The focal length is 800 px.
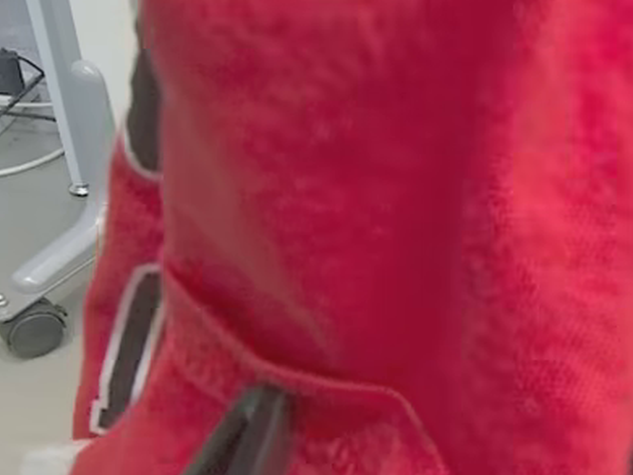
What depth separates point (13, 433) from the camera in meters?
0.770

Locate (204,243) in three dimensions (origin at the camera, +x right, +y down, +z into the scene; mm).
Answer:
(-14, 1, 107)

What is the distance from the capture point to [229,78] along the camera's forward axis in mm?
91

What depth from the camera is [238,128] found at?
0.093m

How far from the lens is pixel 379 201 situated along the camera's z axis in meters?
0.092

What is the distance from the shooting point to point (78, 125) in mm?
889

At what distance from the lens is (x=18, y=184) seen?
1151 mm

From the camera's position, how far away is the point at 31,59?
1433 millimetres

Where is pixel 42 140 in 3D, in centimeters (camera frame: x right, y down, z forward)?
(-38.7, -13.3, 125.1)

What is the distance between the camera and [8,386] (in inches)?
32.47

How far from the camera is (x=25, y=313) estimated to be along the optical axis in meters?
0.833
